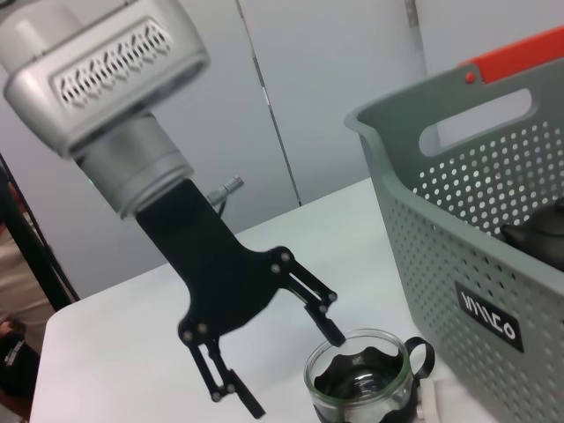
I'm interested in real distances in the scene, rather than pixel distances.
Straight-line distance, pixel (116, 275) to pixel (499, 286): 67 centimeters.
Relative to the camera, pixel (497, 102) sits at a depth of 69 centimeters.
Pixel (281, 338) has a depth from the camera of 50 centimeters.
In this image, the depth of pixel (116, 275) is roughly 83 centimeters.
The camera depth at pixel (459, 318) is 33 centimeters.
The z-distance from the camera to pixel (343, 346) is 40 centimeters.
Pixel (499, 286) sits 27 centimeters from the camera.
